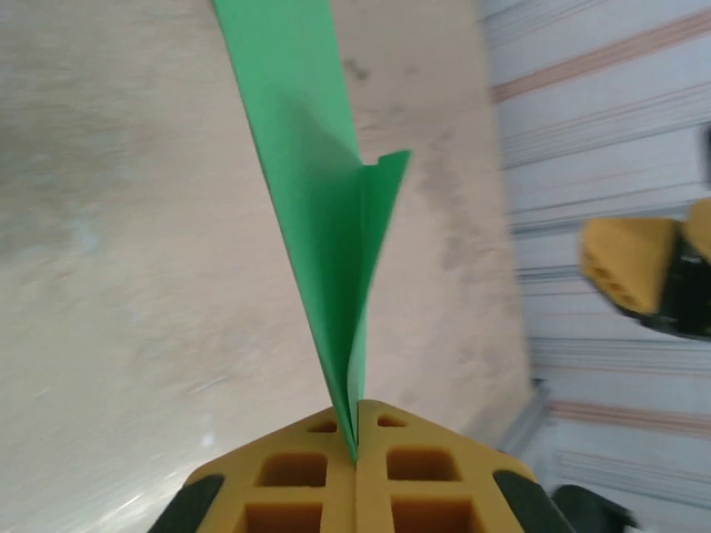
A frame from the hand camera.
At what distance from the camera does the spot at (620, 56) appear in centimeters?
57.0 centimeters
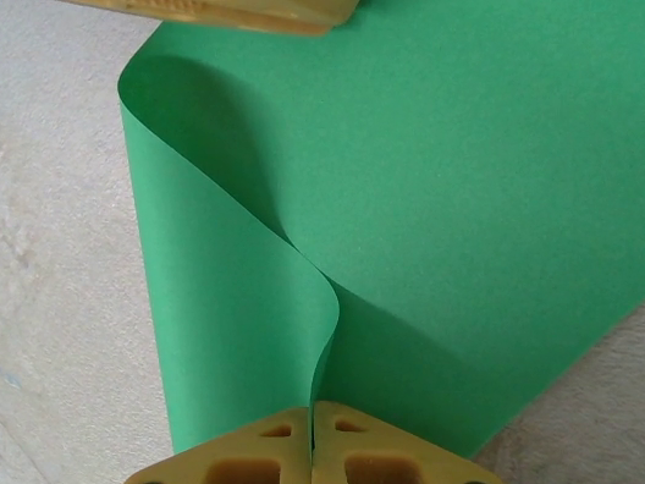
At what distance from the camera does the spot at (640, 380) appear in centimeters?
6.9 centimeters
